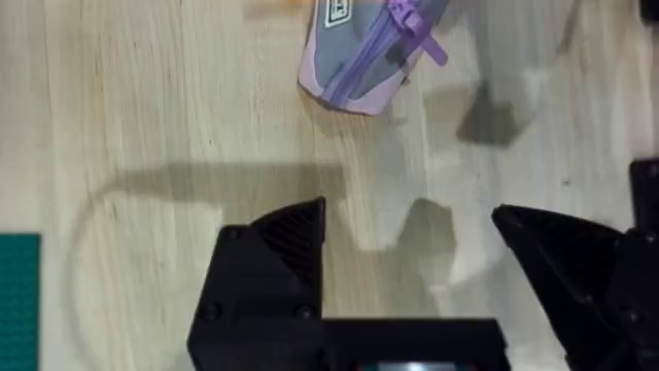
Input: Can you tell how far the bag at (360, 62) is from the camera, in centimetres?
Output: 23.9 cm
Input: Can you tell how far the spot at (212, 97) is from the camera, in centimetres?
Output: 28.3 cm
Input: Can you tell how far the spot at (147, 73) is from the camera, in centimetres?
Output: 27.7 cm
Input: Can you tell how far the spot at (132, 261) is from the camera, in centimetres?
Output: 26.9 cm
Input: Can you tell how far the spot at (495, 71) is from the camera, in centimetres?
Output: 32.5 cm
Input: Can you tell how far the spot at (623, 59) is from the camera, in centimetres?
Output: 34.8 cm
